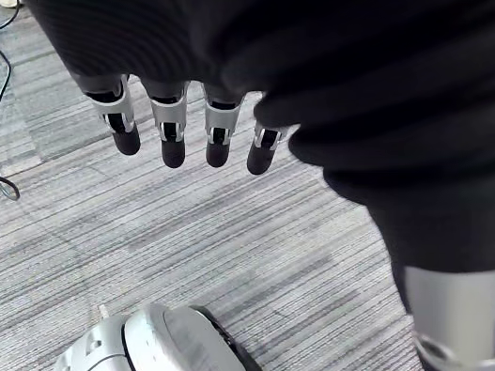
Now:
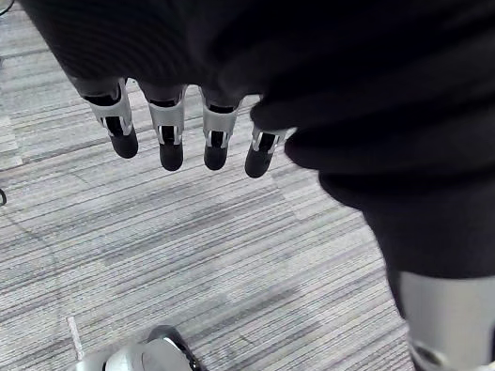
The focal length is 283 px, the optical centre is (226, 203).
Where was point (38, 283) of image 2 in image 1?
[68, 274]
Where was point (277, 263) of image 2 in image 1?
[305, 233]
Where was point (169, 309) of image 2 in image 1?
[197, 289]
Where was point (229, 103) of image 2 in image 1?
on the gripper
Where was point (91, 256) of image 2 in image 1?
[115, 245]
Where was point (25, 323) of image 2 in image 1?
[59, 314]
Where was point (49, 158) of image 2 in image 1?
[66, 154]
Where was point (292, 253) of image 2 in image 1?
[320, 221]
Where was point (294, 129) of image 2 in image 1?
on the gripper
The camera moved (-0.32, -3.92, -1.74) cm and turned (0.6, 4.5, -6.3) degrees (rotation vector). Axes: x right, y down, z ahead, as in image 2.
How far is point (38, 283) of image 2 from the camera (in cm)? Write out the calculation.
In image 1: (68, 274)
Lens distortion: small
With the camera's turn undone = (68, 274) rotated by (-0.6, -4.5, 6.3) degrees = (29, 261)
Disparity in y = 261 − 283 = -22 px
Pixels from centre = 261 − 203 = 58 px
Depth = (focal length × move down − pixels from centre × move ahead) ÷ disparity = (283 × (-3.92) − 58 × (-1.74)) ÷ (-22) = (-1109.36 − (-100.92)) ÷ (-22) = -1008.44 ÷ (-22) = 45.8 cm
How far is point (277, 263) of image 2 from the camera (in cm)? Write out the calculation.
In image 1: (305, 233)
Lens distortion: small
With the camera's turn undone = (305, 233) rotated by (-0.6, -4.5, 6.3) degrees = (278, 243)
Disparity in y = 243 − 263 = -20 px
Pixels from centre = 243 − 203 = 40 px
Depth = (focal length × move down − pixels from centre × move ahead) ÷ disparity = (283 × (-3.92) − 40 × (-1.74)) ÷ (-20) = (-1109.36 − (-69.6)) ÷ (-20) = -1039.76 ÷ (-20) = 52.0 cm
